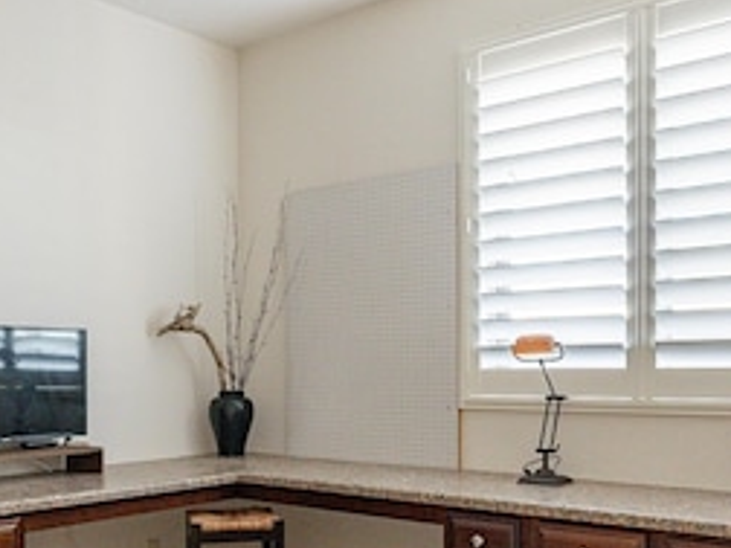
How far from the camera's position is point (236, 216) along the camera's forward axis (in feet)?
15.8

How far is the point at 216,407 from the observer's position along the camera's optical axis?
14.1ft

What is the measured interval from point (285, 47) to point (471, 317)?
183 cm

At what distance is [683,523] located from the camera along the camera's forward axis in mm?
2643

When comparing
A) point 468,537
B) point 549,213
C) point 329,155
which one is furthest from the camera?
point 329,155

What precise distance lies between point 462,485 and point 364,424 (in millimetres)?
896

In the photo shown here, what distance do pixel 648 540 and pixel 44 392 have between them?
2376 millimetres

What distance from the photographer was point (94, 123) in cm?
415

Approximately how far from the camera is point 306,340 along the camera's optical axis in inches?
175

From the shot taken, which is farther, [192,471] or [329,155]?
[329,155]

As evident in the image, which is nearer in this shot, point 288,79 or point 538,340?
point 538,340

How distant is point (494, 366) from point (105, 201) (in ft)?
6.49

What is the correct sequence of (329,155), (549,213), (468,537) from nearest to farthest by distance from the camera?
1. (468,537)
2. (549,213)
3. (329,155)

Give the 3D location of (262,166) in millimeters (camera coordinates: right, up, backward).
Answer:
(-567, 560, -4771)

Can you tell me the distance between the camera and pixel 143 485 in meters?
3.30

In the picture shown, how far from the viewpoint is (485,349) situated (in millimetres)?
3822

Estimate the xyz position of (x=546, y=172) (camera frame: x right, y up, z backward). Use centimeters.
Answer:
(73, 40, -370)

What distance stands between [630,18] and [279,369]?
2.30 m

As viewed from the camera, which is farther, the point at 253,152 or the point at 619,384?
the point at 253,152

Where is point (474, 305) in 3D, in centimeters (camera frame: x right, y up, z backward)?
(47, -15, -388)

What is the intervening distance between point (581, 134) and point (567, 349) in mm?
852

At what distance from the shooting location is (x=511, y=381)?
372cm

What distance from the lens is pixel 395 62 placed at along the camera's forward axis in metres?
4.26
